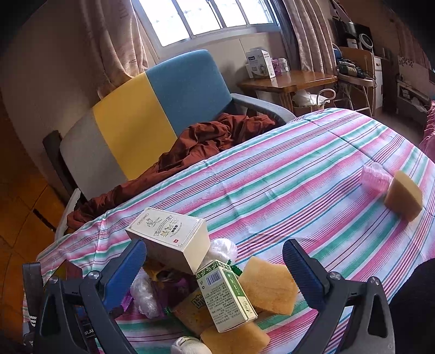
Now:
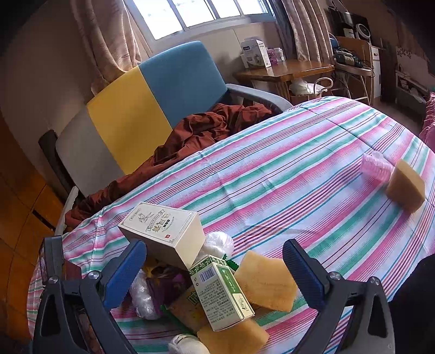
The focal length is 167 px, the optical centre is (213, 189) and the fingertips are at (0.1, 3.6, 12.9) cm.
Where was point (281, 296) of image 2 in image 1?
[283, 300]
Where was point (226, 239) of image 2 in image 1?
[231, 245]
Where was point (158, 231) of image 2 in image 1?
[167, 235]
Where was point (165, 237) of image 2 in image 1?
[174, 242]
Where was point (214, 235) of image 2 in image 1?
[219, 241]
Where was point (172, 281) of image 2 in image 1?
[177, 285]
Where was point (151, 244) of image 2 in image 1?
[159, 248]
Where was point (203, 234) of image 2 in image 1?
[208, 240]
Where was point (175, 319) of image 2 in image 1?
[178, 321]
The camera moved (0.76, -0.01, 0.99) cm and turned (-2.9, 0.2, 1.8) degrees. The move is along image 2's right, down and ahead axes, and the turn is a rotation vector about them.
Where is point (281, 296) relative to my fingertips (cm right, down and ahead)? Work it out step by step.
Same point in image 1: (283, 300)
Lens distortion: too large to triangulate
Estimated depth ≈ 13.2 cm
Right of the camera ≈ 6.8 cm
Down from the camera ≈ 10.6 cm
Offset = (right, down, depth) − fingertips = (6.8, 10.6, 13.2) − (0.1, 3.6, 12.9) = (6.7, 7.0, 0.3) cm
Is that point where the fingertips would close? no
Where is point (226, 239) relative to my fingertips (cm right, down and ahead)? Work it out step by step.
Same point in image 1: (231, 245)
Lens distortion: small
Corrected for the turn = (231, 245) rotated by (2.9, -0.2, -1.8) degrees = (232, 235)
Shift in x = 232 − 226 = 6 px, too small to triangulate
Estimated depth ≈ 20.8 cm
Right of the camera = (x − centre x) × depth ÷ focal length = (226 − 213) × 20.8 ÷ 167 = 1.6 cm
Down from the camera = (y − centre y) × depth ÷ focal length = (239 − 189) × 20.8 ÷ 167 = 6.2 cm
Offset = (right, down, depth) − fingertips = (1.6, 6.2, 20.8) − (0.1, 3.6, 12.9) = (1.5, 2.6, 7.9) cm
Is that point where the fingertips would close? no
